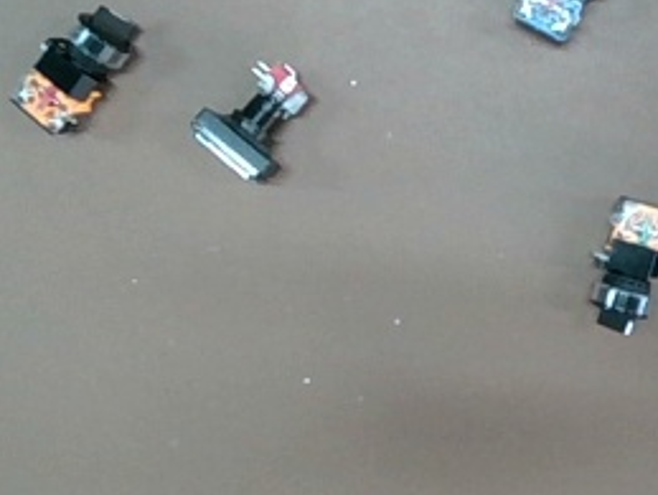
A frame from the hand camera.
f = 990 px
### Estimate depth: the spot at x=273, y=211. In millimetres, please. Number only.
606

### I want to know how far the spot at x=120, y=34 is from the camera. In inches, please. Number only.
23.2

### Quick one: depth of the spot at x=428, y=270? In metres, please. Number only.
0.592

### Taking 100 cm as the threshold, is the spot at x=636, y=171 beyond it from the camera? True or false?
false

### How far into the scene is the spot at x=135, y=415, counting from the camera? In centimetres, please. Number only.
64.0

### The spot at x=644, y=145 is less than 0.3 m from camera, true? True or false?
false

